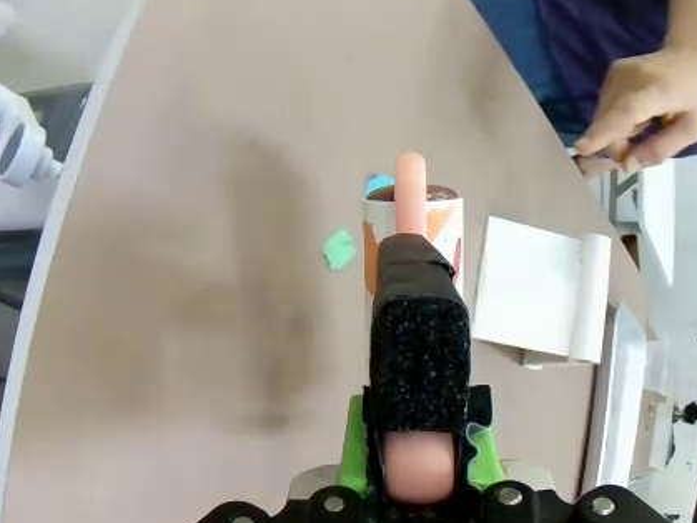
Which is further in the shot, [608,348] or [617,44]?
[608,348]

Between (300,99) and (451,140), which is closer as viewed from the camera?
(300,99)

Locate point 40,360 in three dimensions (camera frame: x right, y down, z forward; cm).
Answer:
(-11.1, 3.7, 19.8)

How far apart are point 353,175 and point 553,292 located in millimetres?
225

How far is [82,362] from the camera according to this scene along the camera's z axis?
0.212 meters

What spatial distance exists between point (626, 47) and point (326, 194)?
1.882ft

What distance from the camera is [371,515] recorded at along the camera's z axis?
0.110 meters

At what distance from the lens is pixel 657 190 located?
1.379m

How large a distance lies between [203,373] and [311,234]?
95 millimetres

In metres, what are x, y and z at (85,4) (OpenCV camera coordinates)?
(-0.510, -0.487, 1.014)

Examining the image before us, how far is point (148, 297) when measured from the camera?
0.236 metres

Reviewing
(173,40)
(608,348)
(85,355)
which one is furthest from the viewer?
(608,348)

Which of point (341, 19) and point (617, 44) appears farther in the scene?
point (617, 44)

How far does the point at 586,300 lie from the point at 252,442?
30.8 centimetres

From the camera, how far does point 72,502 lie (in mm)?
205

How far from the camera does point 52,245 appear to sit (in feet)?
0.667

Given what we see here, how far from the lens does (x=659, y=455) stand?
93.20 inches

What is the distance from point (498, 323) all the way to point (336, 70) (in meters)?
0.241

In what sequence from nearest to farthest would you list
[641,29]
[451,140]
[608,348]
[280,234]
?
[280,234] → [451,140] → [641,29] → [608,348]

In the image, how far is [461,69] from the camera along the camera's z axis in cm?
43.6

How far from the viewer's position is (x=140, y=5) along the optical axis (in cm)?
22.5

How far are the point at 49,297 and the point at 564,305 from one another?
1.290ft

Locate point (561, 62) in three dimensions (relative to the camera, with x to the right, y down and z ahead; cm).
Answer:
(28.5, -26.6, 74.6)
